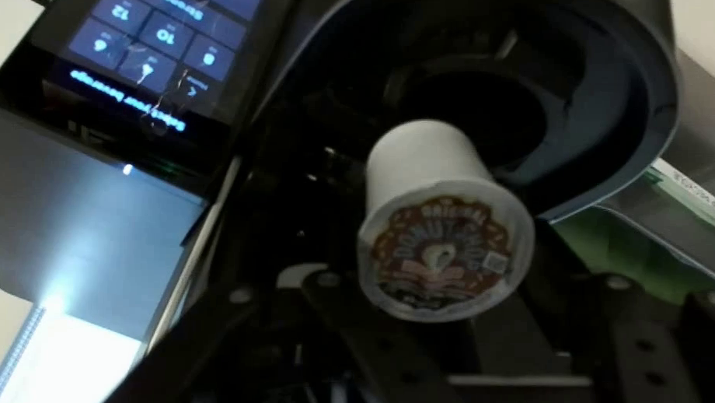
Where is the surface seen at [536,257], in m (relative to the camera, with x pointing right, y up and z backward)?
(0.047, -0.015, -0.154)

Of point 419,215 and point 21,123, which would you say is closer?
point 419,215

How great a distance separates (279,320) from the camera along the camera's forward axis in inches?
4.63

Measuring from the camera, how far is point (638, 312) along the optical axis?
0.115 metres

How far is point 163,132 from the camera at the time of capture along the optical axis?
202 millimetres

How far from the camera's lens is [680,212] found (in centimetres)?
39.1

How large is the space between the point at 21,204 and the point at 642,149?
0.238m

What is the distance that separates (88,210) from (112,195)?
22mm

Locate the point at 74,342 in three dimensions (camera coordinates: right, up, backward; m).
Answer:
(-0.376, -0.187, -0.744)

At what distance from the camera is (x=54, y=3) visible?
0.199 m

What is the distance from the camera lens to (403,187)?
14.2 centimetres

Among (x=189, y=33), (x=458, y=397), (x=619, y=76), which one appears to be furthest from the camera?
(x=189, y=33)

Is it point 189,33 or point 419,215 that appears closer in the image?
point 419,215

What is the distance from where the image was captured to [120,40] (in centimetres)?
20.7

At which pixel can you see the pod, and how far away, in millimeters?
[425, 158], 152 millimeters

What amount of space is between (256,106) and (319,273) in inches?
4.49

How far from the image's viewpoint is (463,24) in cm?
16.5

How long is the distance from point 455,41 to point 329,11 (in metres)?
0.038
